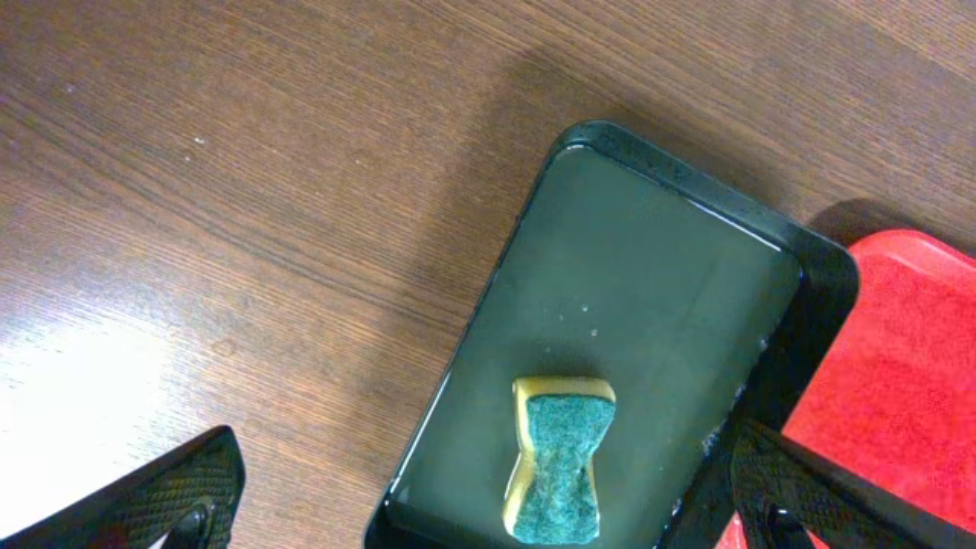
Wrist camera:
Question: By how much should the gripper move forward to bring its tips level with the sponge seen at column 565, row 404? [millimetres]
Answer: 143 millimetres.

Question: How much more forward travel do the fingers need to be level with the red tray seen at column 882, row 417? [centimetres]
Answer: 17.8 centimetres.

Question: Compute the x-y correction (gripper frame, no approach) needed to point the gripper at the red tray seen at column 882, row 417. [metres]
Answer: Right by 0.258 metres, down by 0.152 metres.

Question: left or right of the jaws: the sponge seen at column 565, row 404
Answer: Right.

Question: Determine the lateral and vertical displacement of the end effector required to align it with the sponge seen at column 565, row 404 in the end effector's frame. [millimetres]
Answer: Right by 42 millimetres, down by 112 millimetres.

